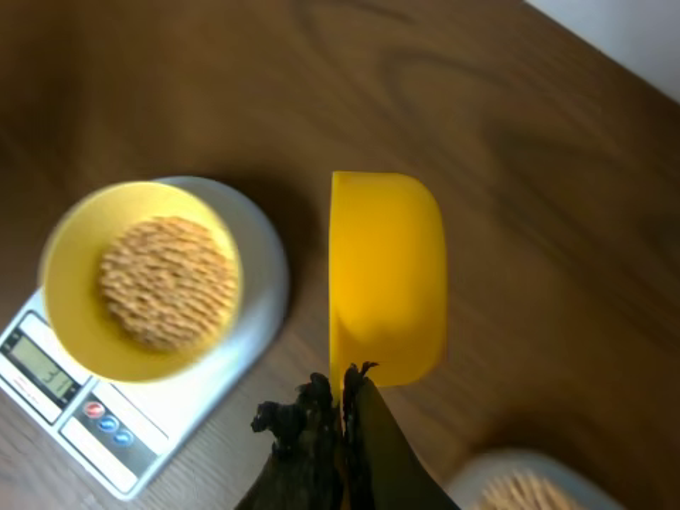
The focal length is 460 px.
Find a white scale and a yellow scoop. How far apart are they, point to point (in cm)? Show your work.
White scale: pixel (119, 424), depth ~ 32.3 cm
Yellow scoop: pixel (387, 235), depth ~ 11.3 cm
Difference across the image ~ 20.3 cm
Depth difference = 32.3 - 11.3 = 21.0 cm
Distance = sqrt(difference across the image**2 + depth difference**2) = sqrt(20.3**2 + 21.0**2) = 29.2 cm
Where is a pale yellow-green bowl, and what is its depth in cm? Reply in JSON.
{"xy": [125, 204], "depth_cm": 28.5}
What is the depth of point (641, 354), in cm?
33.3
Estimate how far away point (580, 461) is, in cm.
32.8
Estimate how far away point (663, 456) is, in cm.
32.6
